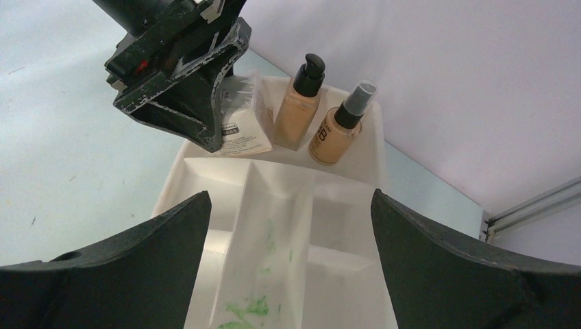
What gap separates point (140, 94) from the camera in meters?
0.18

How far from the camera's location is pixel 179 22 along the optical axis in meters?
0.16

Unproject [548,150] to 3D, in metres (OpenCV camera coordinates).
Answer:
(0.458, -0.025, 0.523)

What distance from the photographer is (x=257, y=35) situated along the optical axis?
68.4 cm

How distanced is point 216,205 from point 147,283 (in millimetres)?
169

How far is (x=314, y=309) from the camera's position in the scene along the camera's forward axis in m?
0.21

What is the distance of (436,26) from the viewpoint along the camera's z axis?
0.49m

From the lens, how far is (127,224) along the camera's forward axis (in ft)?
1.36

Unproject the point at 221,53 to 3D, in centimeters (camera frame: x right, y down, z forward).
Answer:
(-4.0, -6.3, 16.6)

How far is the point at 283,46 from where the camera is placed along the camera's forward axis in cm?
67.0

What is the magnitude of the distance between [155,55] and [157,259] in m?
0.14

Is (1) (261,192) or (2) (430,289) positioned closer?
(2) (430,289)

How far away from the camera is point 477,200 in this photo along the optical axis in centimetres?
65.8

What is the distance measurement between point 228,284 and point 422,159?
0.57 meters

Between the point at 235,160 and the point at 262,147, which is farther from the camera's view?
the point at 262,147

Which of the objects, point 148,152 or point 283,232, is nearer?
point 283,232

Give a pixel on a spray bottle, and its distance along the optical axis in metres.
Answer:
(338,127), 0.273 metres

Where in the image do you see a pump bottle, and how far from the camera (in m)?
[299, 103], 0.260 m

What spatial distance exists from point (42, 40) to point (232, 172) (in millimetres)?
564
